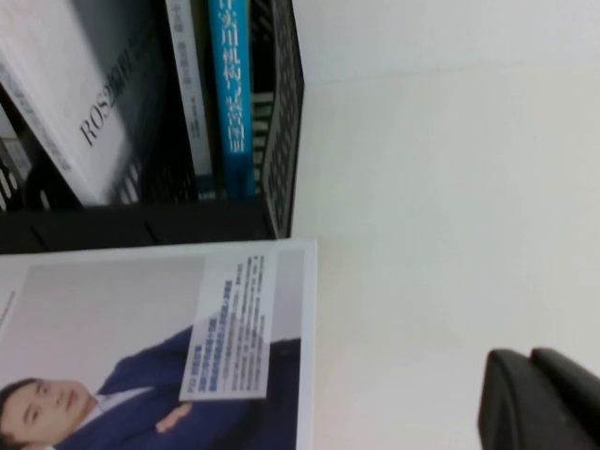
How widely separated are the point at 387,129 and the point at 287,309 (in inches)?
9.55

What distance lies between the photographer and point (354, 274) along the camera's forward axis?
0.43m

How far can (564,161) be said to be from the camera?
47.7cm

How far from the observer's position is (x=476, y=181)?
476 millimetres

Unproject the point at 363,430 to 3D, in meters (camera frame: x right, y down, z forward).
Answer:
(0.039, 0.126, 0.350)

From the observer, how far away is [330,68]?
59.0 centimetres

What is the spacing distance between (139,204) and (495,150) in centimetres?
30.2

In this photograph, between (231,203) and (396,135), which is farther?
(396,135)

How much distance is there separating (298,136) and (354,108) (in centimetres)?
6.8

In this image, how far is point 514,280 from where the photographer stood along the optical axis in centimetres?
40.6

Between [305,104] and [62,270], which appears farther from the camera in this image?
[305,104]

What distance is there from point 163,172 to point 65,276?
100 millimetres

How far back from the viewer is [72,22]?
1.201ft

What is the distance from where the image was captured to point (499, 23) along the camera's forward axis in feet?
1.79

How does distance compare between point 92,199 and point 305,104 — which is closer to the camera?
point 92,199

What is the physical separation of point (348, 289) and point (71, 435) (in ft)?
0.67

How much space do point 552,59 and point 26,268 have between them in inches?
19.86

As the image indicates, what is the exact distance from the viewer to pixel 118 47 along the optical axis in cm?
42.0

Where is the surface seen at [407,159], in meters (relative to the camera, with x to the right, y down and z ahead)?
(0.094, -0.058, 0.505)

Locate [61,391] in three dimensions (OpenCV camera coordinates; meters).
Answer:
(-0.143, 0.100, 0.344)

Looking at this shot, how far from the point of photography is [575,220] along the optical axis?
434 mm
